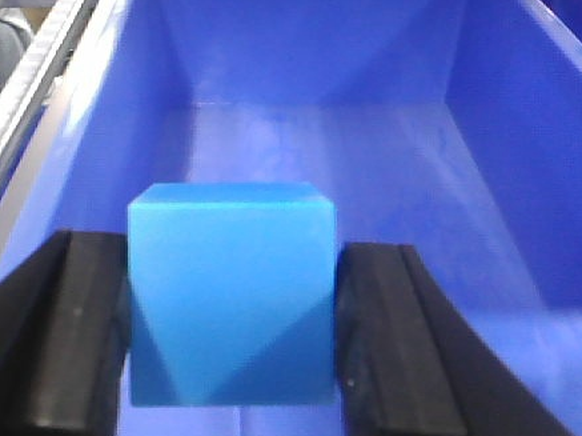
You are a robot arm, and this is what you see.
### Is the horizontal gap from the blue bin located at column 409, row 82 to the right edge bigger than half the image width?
no

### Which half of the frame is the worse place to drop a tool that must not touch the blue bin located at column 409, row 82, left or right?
right

